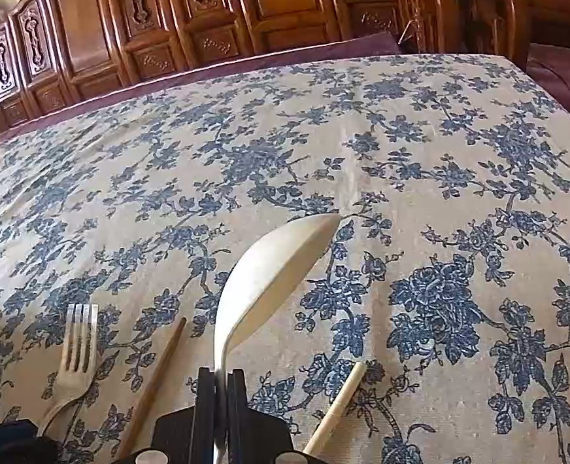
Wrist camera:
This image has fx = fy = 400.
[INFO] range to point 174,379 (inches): 7
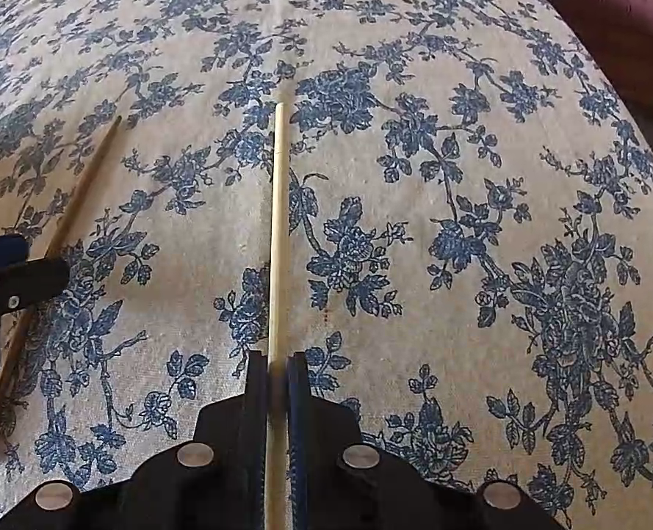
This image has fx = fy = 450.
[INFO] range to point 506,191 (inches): 8
